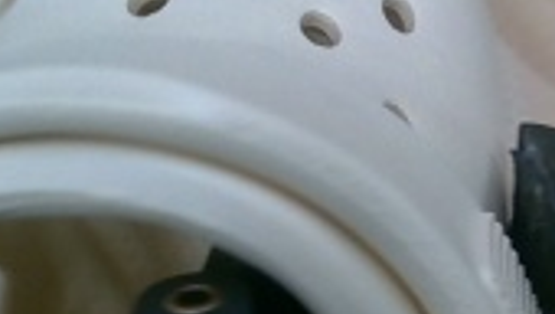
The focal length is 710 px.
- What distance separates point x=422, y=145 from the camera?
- I'd say 7.6 cm.
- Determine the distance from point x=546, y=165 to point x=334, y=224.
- Best guess: 3.2 cm.
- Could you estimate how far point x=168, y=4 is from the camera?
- About 8.4 cm from the camera.
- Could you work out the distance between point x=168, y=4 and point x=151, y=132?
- It comes to 2.2 cm.
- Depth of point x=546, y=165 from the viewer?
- Approximately 8.4 cm.
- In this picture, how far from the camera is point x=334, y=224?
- It's 6.9 cm away.
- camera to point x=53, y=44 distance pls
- The camera is 8.0 cm from point x=53, y=44.
